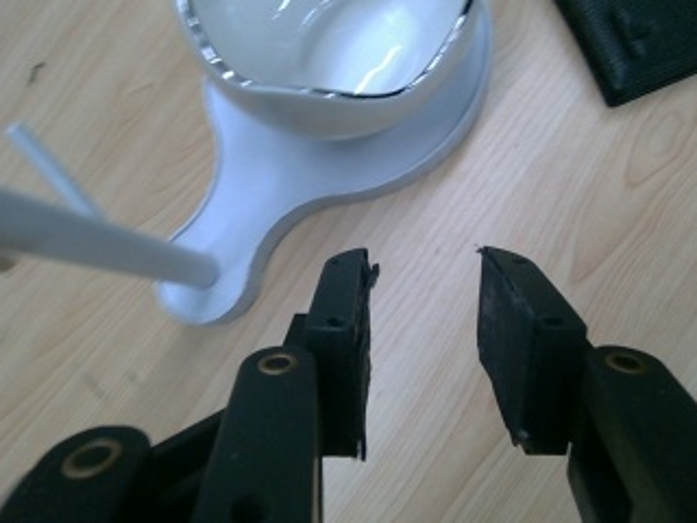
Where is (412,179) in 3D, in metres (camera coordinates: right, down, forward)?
(0.035, -0.044, 0.251)

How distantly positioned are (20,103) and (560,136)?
0.354 meters

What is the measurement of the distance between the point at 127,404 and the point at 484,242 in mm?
220

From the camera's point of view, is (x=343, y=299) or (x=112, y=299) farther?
(x=112, y=299)

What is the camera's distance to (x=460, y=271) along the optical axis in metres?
0.241

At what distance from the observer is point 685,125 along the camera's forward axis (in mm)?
223

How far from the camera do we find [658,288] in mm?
215

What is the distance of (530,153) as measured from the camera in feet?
0.792

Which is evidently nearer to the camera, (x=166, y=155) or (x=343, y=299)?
(x=343, y=299)

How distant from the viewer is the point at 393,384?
24.0cm

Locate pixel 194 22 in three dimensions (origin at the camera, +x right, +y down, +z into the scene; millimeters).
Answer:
(-59, -91, 184)

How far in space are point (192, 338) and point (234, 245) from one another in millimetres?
60

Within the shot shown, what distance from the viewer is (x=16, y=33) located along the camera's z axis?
0.351 metres

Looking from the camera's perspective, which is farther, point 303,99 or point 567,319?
point 303,99

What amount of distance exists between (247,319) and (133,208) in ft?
0.346

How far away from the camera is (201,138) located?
0.296 meters

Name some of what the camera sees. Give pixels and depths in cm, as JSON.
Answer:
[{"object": "post", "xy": [55, 225], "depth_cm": 16.8}]

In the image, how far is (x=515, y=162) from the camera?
0.243 meters
